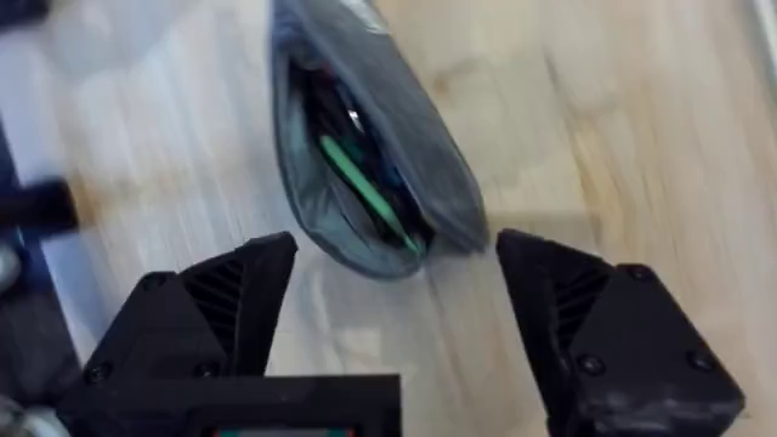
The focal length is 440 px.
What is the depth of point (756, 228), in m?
0.337
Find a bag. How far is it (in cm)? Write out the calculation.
Pixel: (381, 186)
Opposite edges: (278, 160), (432, 105)
Apparent size = √((432 − 278)² + (160 − 105)²) = 164 px
True size ≈ 11.0 cm
Depth = focal length × true size / apparent size = 440 × 11.0 / 164 = 29.5 cm
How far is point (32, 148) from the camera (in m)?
0.377
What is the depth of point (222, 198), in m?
0.367
